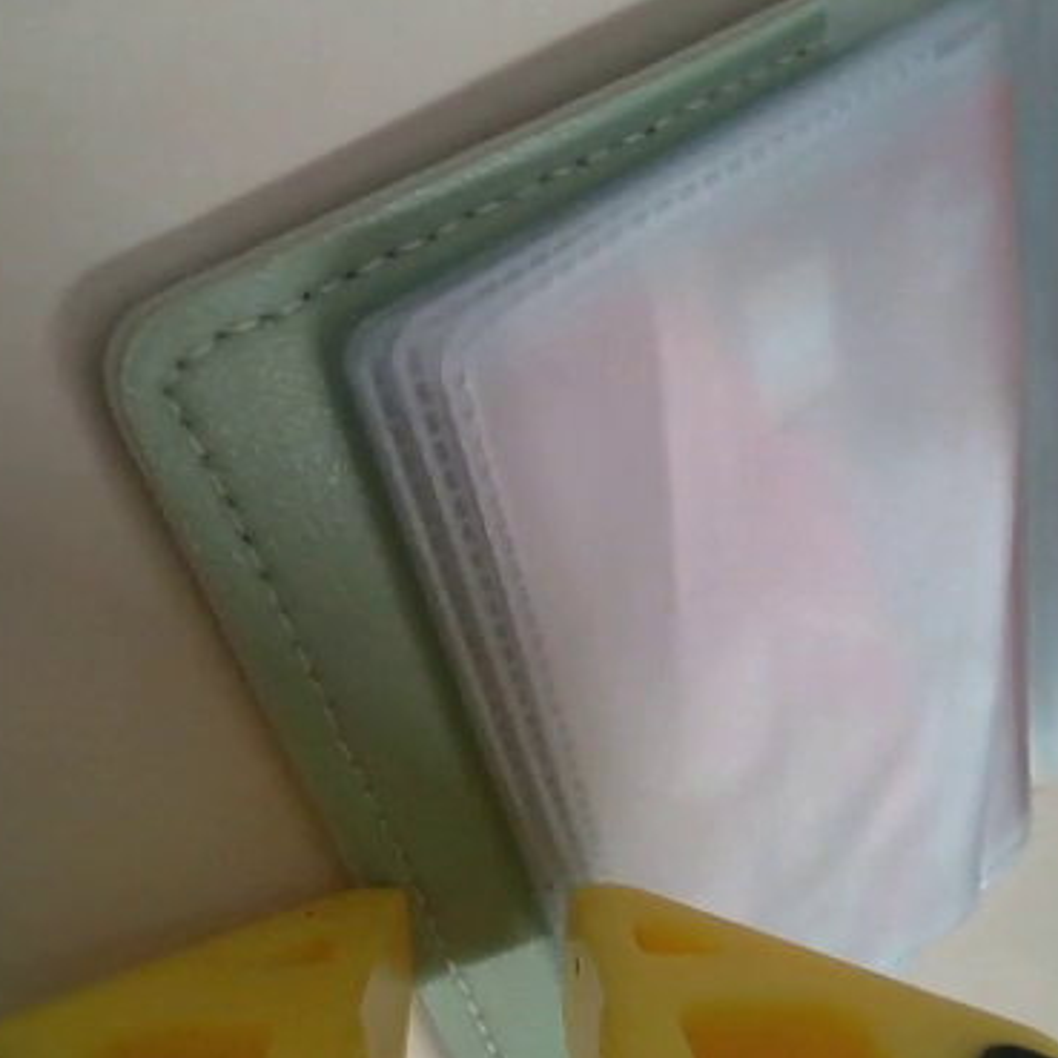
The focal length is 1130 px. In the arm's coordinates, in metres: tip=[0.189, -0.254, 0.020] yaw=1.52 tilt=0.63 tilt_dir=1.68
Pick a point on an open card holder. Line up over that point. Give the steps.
Open card holder: at (293, 554)
Spot straight below the gripper: (460, 919)
Offset right in the picture ≈ -0.013 m
Offset up in the picture ≈ 0.036 m
Picture right, in the arm's axes = (cos(yaw), sin(yaw)) = (cos(1.52), sin(1.52)) = (0.051, 0.999)
Picture up, in the arm's axes = (-sin(yaw), cos(yaw)) = (-0.999, 0.051)
Move = offset right × picture right + offset up × picture up = -0.013 × (0.051, 0.999) + 0.036 × (-0.999, 0.051) = (-0.037, -0.011) m
Goal = tip + move = (0.189, -0.254) + (-0.037, -0.011) = (0.152, -0.265) m
Distance to move = √((-0.037)² + (-0.011)²) = 0.039 m
Lined up to begin with (within 0.02 m)? 0.039 ≥ 0.02, so no
